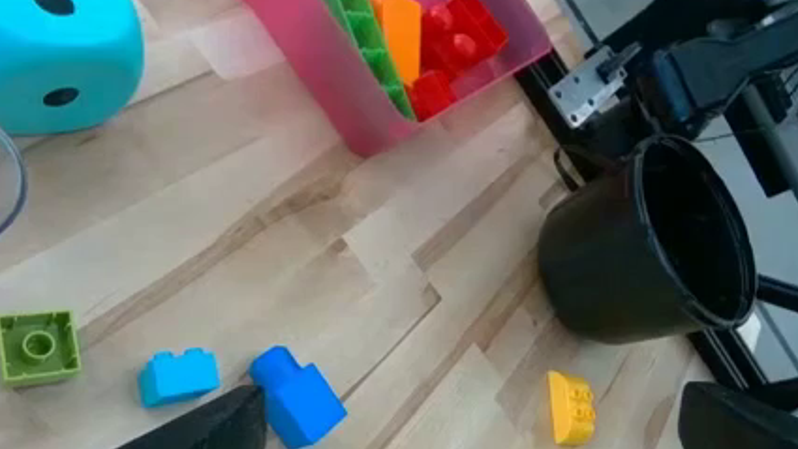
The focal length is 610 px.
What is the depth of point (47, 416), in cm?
29.8
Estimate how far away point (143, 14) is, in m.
0.399
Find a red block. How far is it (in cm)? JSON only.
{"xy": [462, 30], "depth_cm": 56.2}
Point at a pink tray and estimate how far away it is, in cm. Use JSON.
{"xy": [308, 51], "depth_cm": 44.3}
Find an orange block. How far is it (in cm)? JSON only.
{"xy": [400, 6], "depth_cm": 51.4}
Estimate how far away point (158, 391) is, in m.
0.305
